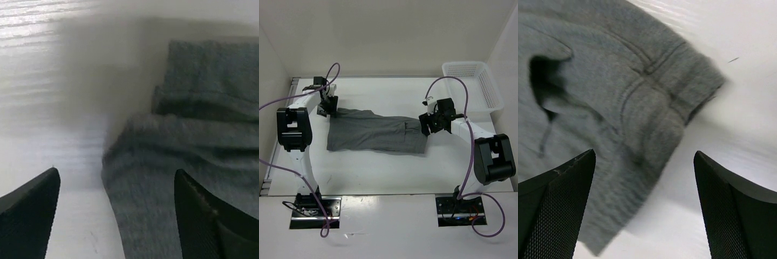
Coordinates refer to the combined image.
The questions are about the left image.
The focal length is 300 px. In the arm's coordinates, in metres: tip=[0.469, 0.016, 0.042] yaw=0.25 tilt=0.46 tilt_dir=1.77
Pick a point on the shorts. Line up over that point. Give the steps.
Shorts: at (249, 146)
Spot straight below the gripper: (115, 152)
Offset right in the picture ≈ 0.071 m
Offset up in the picture ≈ 0.009 m
Picture right, in the arm's axes = (cos(yaw), sin(yaw)) = (cos(0.25), sin(0.25)) = (0.969, 0.247)
Picture up, in the arm's axes = (-sin(yaw), cos(yaw)) = (-0.247, 0.969)
Move = offset right × picture right + offset up × picture up = 0.071 × (0.969, 0.247) + 0.009 × (-0.247, 0.969) = (0.067, 0.026) m
Goal = tip + move = (0.469, 0.016) + (0.067, 0.026) = (0.536, 0.042) m
Length of the move = √(0.067² + 0.026²) = 0.072 m
Lined up before the move (within 0.02 m)? 0.072 ≥ 0.02, so no
